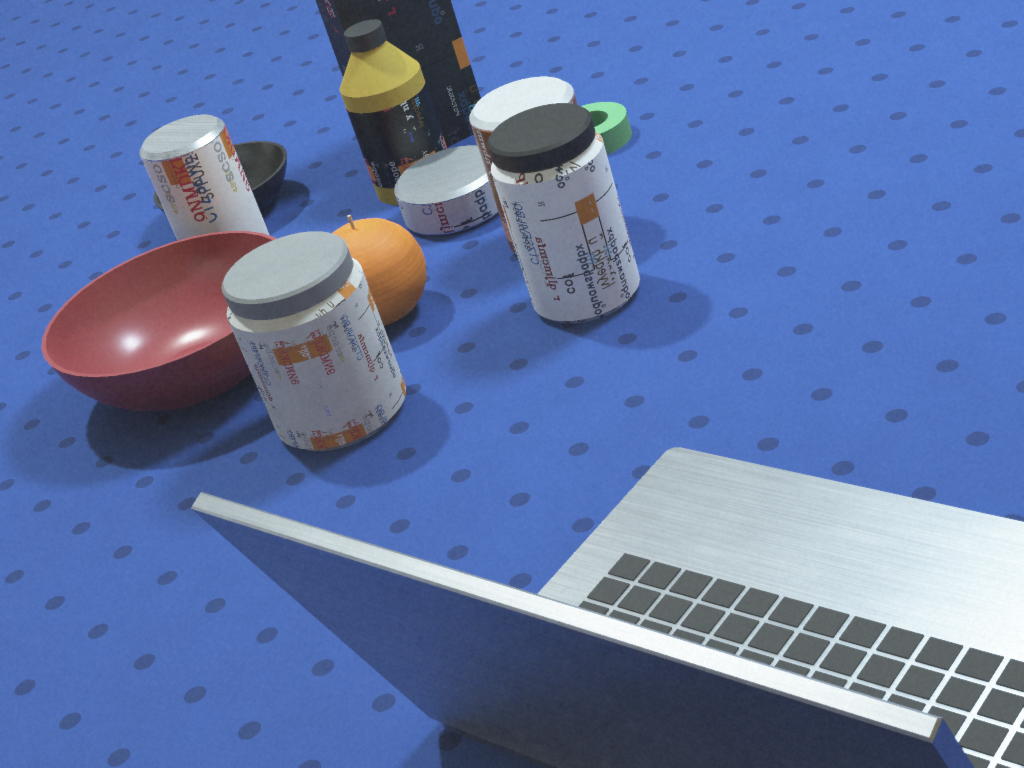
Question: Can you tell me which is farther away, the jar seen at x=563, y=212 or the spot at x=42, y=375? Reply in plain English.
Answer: Of the jar seen at x=563, y=212 and the spot at x=42, y=375, the more remote from the camera is the spot at x=42, y=375.

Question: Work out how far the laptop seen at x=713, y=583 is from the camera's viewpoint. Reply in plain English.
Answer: The distance from the camera to the laptop seen at x=713, y=583 is 81 cm.

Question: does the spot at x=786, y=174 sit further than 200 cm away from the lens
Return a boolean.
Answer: false

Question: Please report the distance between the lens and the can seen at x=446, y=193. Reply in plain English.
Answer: Along the camera's viewing axis, the can seen at x=446, y=193 is 121 cm out.

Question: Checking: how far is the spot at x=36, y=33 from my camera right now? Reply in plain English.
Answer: In this image, the depth of the spot at x=36, y=33 is roughly 197 cm.

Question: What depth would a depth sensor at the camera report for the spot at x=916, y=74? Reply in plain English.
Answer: The spot at x=916, y=74 lies at roughly 124 cm from the camera.

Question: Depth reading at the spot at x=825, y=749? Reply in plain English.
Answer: The depth at the spot at x=825, y=749 is 52 cm.

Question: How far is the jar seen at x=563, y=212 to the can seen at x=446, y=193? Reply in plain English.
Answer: Going straight from the jar seen at x=563, y=212 to the can seen at x=446, y=193 covers 21 cm.

